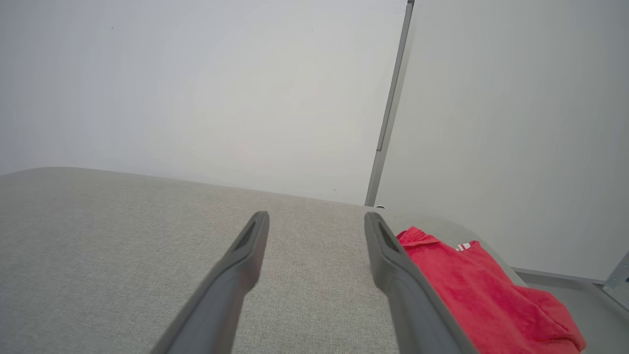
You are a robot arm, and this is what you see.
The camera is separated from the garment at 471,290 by 28 centimetres.
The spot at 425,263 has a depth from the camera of 31 centimetres.
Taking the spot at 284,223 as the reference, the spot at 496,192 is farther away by 26 centimetres.
